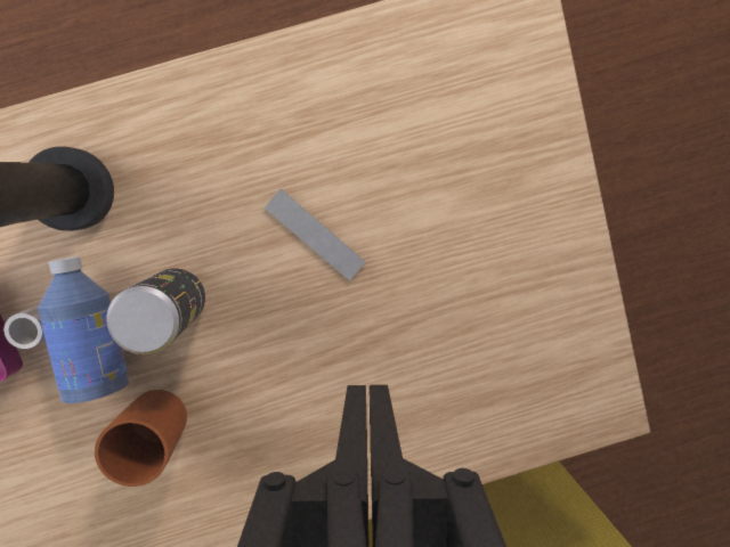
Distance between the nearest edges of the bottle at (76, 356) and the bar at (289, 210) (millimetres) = 193
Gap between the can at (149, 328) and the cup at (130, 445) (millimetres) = 79
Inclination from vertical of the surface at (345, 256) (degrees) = 90
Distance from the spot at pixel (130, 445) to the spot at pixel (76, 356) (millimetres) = 128
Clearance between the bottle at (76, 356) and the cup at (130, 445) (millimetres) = 21
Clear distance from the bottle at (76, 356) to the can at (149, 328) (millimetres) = 30
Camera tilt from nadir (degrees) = 10
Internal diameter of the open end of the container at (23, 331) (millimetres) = 30
